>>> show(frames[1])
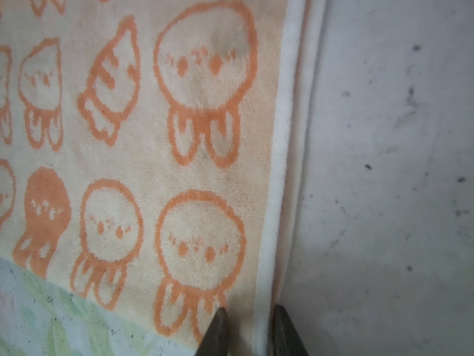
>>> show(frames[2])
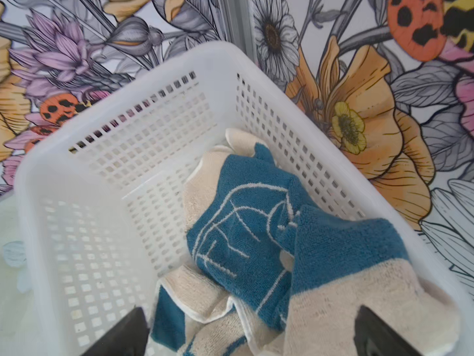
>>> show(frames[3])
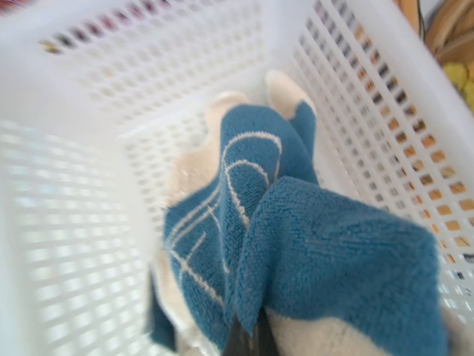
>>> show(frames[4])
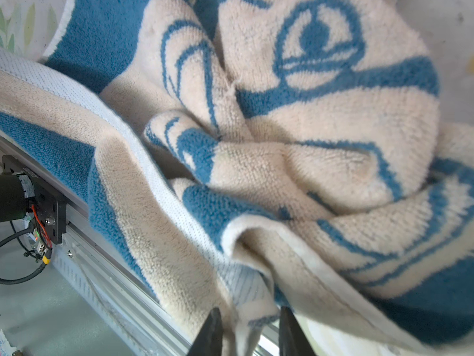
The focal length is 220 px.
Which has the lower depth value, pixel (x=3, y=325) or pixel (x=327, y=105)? Pixel (x=327, y=105)
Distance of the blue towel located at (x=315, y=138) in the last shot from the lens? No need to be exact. 9 centimeters
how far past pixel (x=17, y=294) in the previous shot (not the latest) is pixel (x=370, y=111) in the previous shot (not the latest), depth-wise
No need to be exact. 5 centimeters
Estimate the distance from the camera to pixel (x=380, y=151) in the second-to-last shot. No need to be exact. 16 centimeters
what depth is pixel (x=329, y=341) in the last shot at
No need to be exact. 13 centimeters
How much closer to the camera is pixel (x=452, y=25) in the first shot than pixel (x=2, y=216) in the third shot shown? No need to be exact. 6 centimeters
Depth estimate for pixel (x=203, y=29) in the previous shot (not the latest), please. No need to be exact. 20 centimeters
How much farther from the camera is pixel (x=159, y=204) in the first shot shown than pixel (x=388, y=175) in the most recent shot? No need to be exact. 4 centimeters
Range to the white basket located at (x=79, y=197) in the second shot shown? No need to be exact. 26 centimeters
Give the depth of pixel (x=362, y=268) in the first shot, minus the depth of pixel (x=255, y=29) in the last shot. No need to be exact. -2 centimeters
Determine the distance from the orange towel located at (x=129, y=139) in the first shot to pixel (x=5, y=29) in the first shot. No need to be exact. 14 centimeters
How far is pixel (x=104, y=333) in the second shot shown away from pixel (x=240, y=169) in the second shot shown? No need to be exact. 19 centimeters
